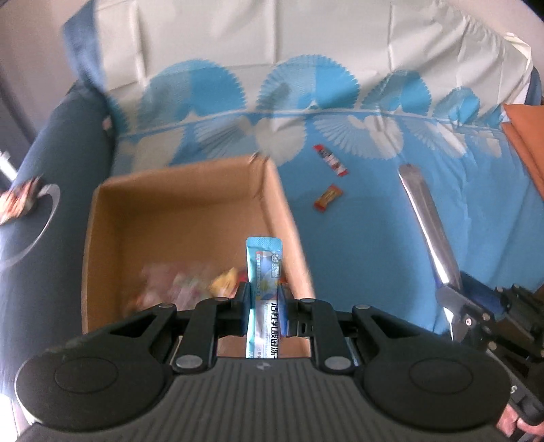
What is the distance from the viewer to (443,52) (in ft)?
1.60

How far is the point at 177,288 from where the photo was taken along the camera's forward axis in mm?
341

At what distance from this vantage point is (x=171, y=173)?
1.201 feet

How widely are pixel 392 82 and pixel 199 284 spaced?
27.35 inches

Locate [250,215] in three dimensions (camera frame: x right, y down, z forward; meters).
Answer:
(-0.027, -0.020, 0.443)

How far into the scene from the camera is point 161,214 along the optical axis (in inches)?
17.05

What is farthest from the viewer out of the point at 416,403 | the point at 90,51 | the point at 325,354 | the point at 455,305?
the point at 90,51

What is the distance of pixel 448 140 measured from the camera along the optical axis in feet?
2.03

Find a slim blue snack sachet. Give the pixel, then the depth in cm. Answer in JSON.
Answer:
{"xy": [265, 261], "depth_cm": 16.2}

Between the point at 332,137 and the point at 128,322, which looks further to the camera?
the point at 332,137

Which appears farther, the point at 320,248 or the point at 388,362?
the point at 320,248

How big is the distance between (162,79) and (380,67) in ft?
1.81

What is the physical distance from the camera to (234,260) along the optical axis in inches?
15.82

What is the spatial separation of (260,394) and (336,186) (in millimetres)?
501

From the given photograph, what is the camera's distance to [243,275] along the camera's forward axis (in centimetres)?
37.5

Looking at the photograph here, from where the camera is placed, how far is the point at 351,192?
0.51 m

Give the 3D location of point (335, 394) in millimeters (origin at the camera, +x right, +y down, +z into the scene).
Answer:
(17, 39, 48)

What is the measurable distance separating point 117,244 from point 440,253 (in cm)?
45.0
